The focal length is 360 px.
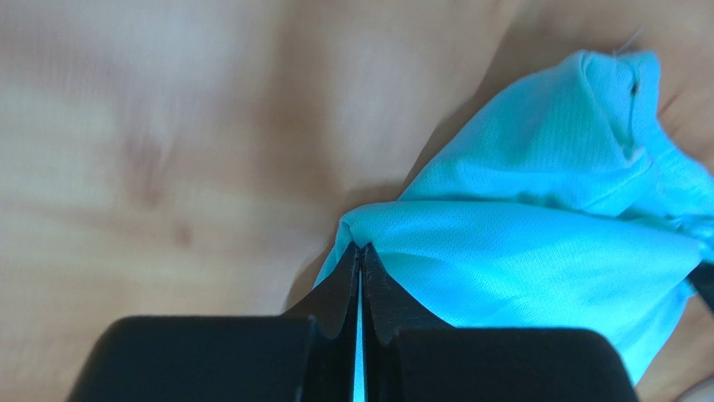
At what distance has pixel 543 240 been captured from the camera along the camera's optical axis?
0.146 meters

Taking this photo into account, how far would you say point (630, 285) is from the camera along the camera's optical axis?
6.85 inches

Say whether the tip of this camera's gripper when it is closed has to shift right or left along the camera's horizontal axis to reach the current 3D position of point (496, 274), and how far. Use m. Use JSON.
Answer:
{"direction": "right", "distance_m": 0.058}

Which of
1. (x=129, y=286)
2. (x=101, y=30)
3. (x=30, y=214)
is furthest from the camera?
(x=129, y=286)

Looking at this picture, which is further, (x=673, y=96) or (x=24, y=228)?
(x=673, y=96)

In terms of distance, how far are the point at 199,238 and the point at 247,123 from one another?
0.168 feet

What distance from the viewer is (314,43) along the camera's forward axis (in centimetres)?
11.0

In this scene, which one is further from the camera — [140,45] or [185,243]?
[185,243]

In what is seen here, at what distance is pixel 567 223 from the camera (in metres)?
0.149

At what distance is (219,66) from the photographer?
0.108 metres

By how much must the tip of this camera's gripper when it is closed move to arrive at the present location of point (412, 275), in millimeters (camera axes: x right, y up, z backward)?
(22, -11, -1)

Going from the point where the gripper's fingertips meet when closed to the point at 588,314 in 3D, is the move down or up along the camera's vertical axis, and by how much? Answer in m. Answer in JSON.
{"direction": "down", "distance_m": 0.036}

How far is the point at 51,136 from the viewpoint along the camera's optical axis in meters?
0.108

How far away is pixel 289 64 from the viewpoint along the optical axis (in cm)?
11.2

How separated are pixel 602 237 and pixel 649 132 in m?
0.047

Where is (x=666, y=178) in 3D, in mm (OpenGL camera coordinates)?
(140, 12, -164)

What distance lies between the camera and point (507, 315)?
6.59 inches

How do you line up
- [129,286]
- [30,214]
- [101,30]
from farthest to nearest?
[129,286] → [30,214] → [101,30]

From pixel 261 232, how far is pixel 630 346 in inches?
8.84

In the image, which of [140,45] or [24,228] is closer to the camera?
[140,45]

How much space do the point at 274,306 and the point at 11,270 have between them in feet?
0.317

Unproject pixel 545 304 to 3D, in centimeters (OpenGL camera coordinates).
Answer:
(8.6, -4.7, -16.8)

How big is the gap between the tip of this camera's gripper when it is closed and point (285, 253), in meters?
0.031

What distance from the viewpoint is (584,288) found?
0.550 ft

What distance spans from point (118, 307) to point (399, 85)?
5.64 inches

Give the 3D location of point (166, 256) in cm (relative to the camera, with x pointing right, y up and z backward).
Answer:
(-7.6, -2.0, -14.0)

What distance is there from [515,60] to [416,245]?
3.00 inches
